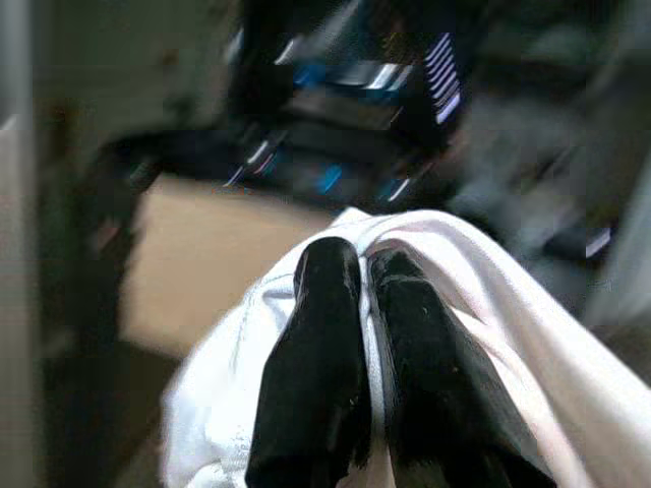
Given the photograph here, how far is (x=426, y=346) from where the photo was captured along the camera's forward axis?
62mm

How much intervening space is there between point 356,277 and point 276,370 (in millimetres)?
29

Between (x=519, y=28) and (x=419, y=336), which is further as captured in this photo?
(x=519, y=28)

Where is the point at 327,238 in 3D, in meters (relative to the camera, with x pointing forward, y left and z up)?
(0.095, 0.000, 0.000)

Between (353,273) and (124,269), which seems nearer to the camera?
(353,273)

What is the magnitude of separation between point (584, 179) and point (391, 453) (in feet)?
3.354

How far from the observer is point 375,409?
0.067 metres

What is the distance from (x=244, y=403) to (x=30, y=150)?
1.526 ft

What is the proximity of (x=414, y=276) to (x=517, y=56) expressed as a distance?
94.4cm

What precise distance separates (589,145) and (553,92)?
0.146 m

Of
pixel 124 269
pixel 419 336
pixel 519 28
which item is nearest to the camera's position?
pixel 419 336

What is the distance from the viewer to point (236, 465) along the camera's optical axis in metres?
0.074

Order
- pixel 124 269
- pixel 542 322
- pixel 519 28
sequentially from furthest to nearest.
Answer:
pixel 519 28
pixel 124 269
pixel 542 322

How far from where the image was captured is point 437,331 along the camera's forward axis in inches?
2.51

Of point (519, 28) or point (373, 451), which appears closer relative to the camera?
point (373, 451)

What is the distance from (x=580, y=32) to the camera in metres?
0.857

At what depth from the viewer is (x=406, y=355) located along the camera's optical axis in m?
0.061

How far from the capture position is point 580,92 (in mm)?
881

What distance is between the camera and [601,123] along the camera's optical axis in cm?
90.0

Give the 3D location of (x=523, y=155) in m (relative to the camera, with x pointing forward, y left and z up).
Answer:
(0.891, -0.429, 0.183)

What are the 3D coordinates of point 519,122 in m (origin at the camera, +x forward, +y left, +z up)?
(0.879, -0.415, 0.250)

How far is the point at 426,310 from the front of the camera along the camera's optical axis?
0.068m

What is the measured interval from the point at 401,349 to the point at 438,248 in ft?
0.142
